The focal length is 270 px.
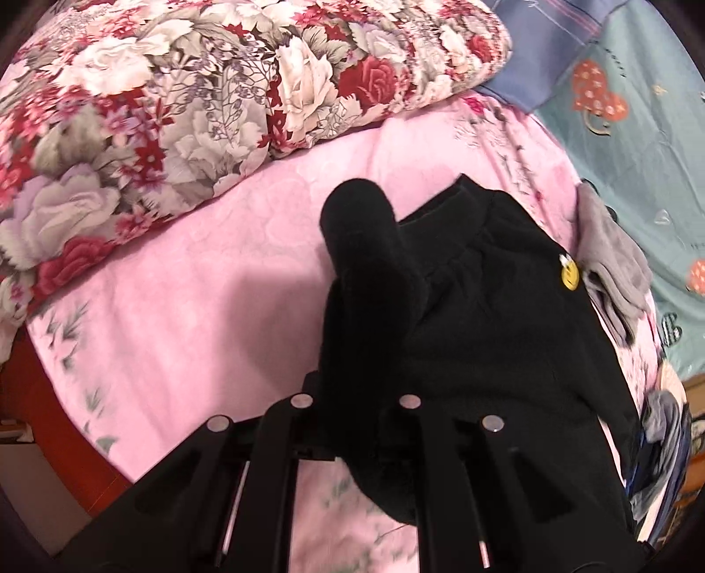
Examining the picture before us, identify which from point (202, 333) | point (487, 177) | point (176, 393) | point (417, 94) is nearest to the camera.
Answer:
point (176, 393)

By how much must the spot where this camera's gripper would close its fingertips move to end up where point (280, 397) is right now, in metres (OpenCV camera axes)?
(-0.039, 0.029, 0.006)

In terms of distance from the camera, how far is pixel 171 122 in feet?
0.33

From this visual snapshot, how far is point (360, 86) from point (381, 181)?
0.09 m

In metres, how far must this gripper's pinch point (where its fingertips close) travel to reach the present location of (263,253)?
0.09

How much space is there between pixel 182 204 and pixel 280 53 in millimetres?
118

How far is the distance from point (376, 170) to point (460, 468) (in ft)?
0.77

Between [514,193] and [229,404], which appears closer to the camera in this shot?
[229,404]

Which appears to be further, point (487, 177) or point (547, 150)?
point (547, 150)

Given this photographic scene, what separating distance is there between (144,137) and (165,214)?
0.05 metres

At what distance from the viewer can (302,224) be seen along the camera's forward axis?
0.19 meters

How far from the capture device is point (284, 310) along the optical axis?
0.523ft

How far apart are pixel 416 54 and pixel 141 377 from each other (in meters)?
0.36

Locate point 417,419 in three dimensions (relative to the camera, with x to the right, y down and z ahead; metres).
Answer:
(0.019, 0.040, 0.070)

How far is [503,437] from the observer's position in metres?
0.06

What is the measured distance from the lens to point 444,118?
0.32 m

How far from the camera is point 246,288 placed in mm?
156

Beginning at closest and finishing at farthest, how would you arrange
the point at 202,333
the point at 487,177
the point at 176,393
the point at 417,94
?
the point at 176,393 < the point at 202,333 < the point at 417,94 < the point at 487,177

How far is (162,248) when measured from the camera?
14.2 centimetres

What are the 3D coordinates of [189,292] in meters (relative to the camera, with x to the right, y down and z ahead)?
(-0.097, 0.006, 0.140)

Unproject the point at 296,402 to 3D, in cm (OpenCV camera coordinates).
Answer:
(-1.7, 3.8, 7.8)

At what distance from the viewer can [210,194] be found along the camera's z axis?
0.16 metres

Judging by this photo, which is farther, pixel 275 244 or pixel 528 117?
pixel 528 117

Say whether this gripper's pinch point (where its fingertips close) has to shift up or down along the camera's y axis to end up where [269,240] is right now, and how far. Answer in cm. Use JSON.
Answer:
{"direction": "up", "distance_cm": 6.2}

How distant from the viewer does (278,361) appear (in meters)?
0.14

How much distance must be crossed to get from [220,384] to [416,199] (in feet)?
0.72

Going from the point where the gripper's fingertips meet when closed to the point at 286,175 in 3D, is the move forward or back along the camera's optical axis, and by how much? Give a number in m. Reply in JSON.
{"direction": "forward", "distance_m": 0.069}
